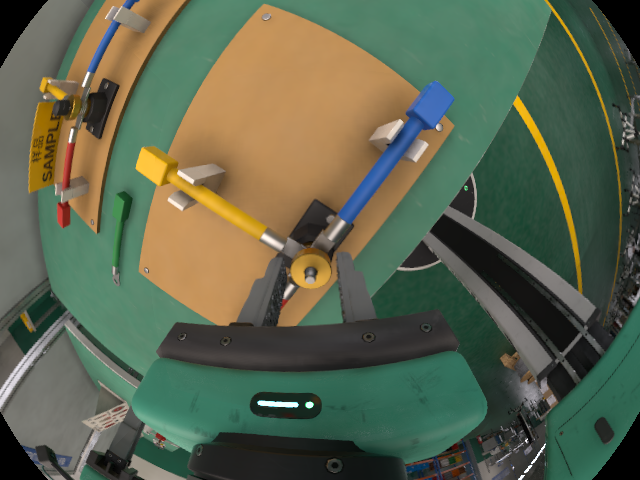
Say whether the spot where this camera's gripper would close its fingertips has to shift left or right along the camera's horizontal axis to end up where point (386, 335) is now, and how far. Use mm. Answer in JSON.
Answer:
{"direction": "right", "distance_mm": 29}

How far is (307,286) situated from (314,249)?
0.093ft

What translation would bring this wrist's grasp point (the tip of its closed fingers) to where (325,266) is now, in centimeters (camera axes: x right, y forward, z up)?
(1.0, -1.0, 0.1)

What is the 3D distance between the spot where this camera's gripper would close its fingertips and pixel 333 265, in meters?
0.058

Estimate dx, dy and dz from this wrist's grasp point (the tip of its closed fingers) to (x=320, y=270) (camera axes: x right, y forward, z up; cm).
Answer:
(0.7, -0.9, -0.2)

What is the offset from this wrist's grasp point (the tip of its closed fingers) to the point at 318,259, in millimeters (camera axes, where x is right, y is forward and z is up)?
(6, -12, 6)

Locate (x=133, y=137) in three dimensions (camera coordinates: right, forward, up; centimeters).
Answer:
(-21.4, 16.6, 11.8)

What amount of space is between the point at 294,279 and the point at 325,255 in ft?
0.095

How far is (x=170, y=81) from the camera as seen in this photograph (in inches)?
5.77

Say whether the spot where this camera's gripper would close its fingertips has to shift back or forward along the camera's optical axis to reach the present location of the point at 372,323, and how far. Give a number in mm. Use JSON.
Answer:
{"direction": "back", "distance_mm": 91}

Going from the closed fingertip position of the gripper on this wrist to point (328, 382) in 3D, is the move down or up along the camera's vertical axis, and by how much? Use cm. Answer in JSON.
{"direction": "down", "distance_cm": 1.9}

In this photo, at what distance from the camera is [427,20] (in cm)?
12.1

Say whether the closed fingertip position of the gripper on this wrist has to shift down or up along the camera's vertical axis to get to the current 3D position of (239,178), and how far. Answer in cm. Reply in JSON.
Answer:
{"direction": "up", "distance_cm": 7.5}

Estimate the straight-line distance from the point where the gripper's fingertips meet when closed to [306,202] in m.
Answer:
0.061

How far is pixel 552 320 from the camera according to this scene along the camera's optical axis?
0.228 meters

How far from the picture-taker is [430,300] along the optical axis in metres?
1.311

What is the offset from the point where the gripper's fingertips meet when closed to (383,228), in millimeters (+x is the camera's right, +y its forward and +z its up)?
(70, 48, 31)

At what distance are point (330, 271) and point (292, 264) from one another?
0.090 feet

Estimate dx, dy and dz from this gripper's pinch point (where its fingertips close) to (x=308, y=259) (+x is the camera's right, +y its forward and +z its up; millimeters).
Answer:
(-1, -12, 6)

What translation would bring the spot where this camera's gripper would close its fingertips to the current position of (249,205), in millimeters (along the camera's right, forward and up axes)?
(-59, 30, 52)
